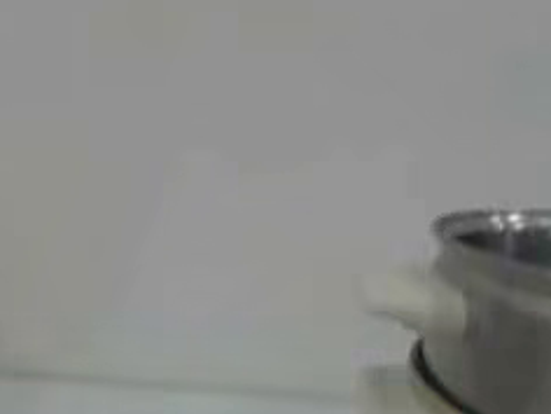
[request] Say the depth of the surface at (246, 216). (in mm)
[reply] 702 millimeters
[request] Find the distance between the surface at (372, 300) and the camera. (in mm)
[reply] 369 millimeters
[request] From the camera, how far is the surface at (143, 125) (mm)?
[reply] 685 millimeters
[request] is the surface at (472, 361) nearer to camera compared to the surface at (110, 113)
True or false?
[reply] true
[request] Find the distance between the surface at (110, 113) and the surface at (472, 361). (in mm)
[reply] 433 millimeters
[request] How far off is the surface at (484, 141) from whoever took this picture (mm)?
[reply] 704 millimeters
